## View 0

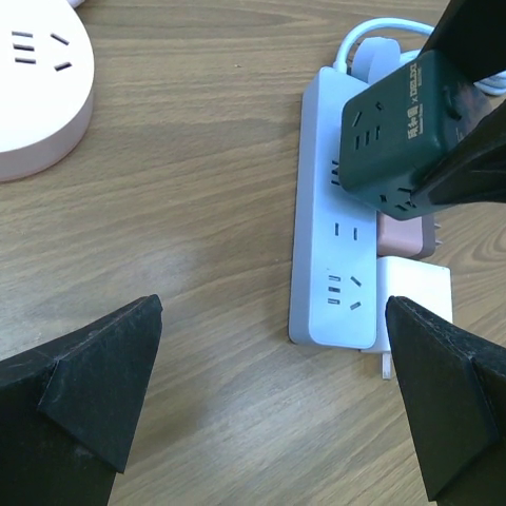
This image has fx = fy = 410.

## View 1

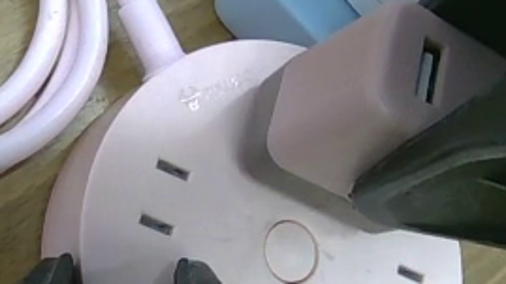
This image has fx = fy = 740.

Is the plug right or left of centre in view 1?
right
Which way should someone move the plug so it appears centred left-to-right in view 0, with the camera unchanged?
left
